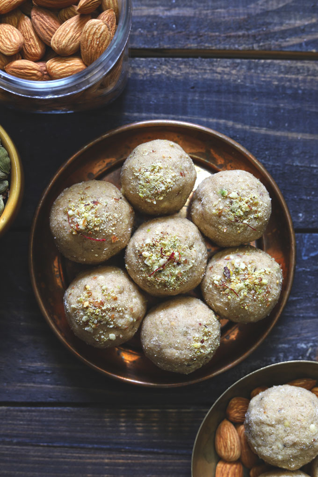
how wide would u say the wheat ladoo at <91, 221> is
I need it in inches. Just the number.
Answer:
1.9
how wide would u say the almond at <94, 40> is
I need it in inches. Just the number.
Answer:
0.6
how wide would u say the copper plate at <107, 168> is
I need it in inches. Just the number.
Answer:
6.3
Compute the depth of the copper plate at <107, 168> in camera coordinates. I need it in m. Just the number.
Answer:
0.380
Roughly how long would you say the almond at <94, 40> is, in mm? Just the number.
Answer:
25
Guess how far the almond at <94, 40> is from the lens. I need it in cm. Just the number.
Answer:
32.9
